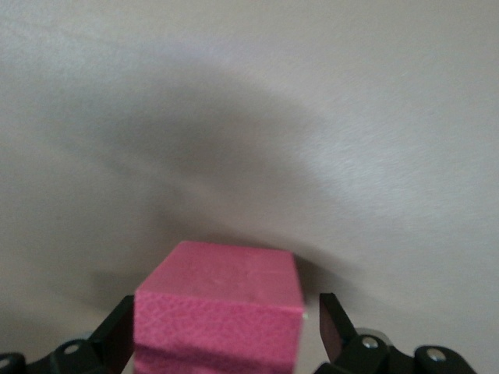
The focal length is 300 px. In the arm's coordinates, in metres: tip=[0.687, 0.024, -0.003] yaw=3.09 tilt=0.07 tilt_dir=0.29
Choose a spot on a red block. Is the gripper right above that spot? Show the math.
Red block: at (222, 312)
Going straight down, the gripper lands at: (231, 297)
Offset right in the image ≈ 0.005 m (measured in the arm's xy plane; from this camera angle, the point appears left of the landing spot)
Offset up in the image ≈ 0.025 m (measured in the arm's xy plane; from this camera angle, the point appears below the landing spot)
Image right, in the arm's axes = (cos(yaw), sin(yaw)) = (cos(3.09), sin(3.09)) = (-0.999, 0.052)
Image up, in the arm's axes = (-sin(yaw), cos(yaw)) = (-0.052, -0.999)
Move = offset right * image right + offset up * image up = 0.005 * (-0.999, 0.052) + 0.025 * (-0.052, -0.999) = (-0.006, -0.025) m
Target = tip + move = (0.687, 0.024) + (-0.006, -0.025) = (0.681, -0.001) m
Distance to move = sqrt((-0.006)^2 + (-0.025)^2) = 0.026 m
Lined up (within 0.02 m)? 0.026 >= 0.02, so no
